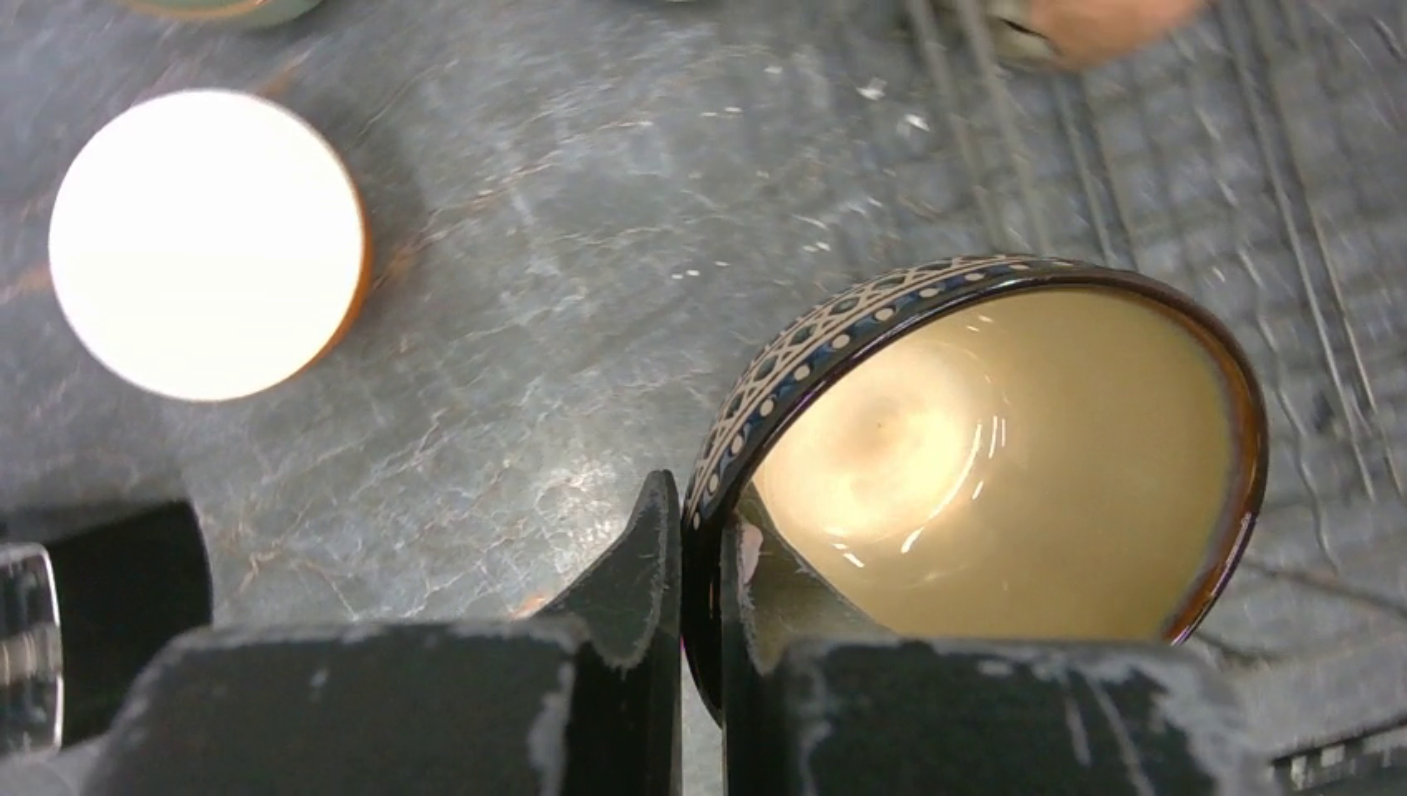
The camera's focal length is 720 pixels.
the tan-lined bowl at column 996, row 448 distance from the white-lined bowl at column 208, row 244 ... 28.9cm.
the white-lined bowl at column 208, row 244 breadth ... 12.0cm.
range to the tan-lined bowl at column 996, row 448 ... 17.2cm.
